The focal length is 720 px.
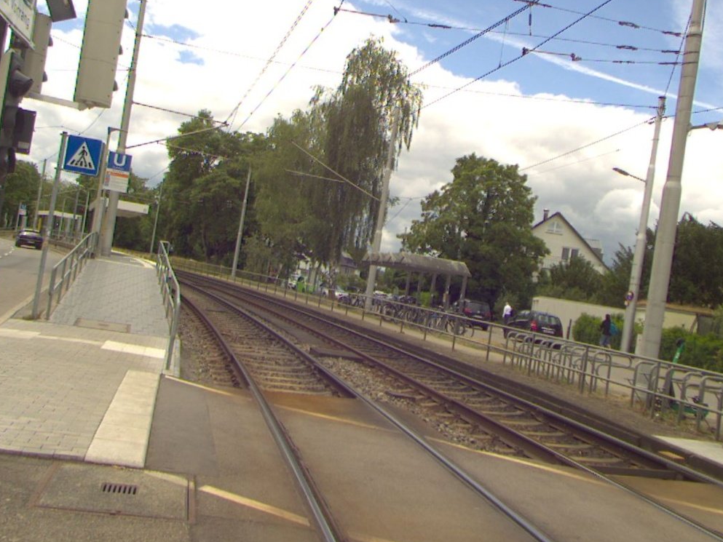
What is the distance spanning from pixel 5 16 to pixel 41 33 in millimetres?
871

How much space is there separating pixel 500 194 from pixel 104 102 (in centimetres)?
5346

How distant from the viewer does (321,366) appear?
40.7 feet

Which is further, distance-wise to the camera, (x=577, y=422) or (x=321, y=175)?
(x=321, y=175)

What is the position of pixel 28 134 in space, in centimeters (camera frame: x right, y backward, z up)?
(-230, -489, 91)

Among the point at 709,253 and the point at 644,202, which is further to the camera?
the point at 709,253

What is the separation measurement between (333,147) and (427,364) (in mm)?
25353

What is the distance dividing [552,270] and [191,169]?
3532 centimetres

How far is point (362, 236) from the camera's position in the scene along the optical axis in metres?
40.5

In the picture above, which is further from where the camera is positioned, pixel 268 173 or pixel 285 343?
pixel 268 173

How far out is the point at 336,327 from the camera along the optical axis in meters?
24.4

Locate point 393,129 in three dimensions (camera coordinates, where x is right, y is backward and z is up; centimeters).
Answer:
(150, -3396, 647)

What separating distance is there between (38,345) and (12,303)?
5870 mm

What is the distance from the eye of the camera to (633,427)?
412 inches

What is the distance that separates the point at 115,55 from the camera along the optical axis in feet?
16.3

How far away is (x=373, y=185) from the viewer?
40.7 m

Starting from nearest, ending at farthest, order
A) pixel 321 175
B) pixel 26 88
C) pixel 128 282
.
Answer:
pixel 26 88 → pixel 128 282 → pixel 321 175

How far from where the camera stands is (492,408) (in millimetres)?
12083

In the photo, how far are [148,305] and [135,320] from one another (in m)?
2.22

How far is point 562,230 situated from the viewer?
68.3 m

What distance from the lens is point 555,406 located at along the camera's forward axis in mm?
12101

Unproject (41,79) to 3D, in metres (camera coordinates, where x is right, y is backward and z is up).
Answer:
(-2.29, -5.08, 1.32)

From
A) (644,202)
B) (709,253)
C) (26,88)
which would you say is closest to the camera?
(26,88)
